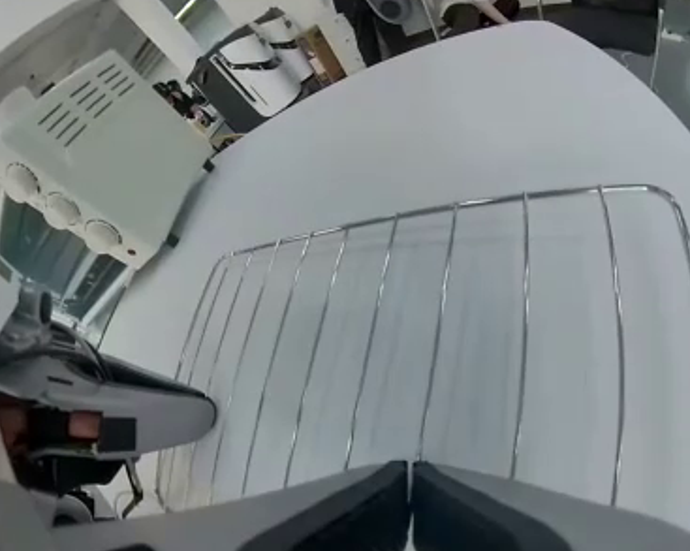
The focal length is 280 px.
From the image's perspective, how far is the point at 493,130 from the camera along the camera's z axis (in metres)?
0.181

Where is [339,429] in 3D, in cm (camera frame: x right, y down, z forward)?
(-0.5, 8.0, 13.6)

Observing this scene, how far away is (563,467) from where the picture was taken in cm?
7.1

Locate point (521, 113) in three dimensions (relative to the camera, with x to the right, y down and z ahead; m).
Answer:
(0.123, -0.127, 0.175)

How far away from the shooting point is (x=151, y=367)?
296mm

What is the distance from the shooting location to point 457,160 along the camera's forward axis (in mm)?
183

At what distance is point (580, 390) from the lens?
81 mm

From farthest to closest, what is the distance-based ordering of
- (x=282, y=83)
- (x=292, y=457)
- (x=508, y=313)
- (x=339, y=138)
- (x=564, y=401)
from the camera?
(x=282, y=83), (x=339, y=138), (x=292, y=457), (x=508, y=313), (x=564, y=401)

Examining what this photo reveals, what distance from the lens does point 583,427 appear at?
73 millimetres

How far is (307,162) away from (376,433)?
0.274 meters

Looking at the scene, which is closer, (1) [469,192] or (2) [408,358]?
(2) [408,358]

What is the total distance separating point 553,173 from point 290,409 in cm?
21.0

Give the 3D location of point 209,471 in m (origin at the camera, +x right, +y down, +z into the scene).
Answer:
(-0.105, 0.136, 0.173)

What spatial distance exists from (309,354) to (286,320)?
0.036m

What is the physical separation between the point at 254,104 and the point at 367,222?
9.872 feet

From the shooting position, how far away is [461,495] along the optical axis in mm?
66

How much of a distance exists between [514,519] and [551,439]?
4.4 centimetres

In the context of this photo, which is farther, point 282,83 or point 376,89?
point 282,83

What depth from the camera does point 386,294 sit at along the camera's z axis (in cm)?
16.2

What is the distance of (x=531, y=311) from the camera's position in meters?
0.109

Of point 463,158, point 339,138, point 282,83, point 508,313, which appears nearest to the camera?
point 508,313

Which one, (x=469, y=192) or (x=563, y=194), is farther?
(x=469, y=192)

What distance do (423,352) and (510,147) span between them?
14.7 centimetres
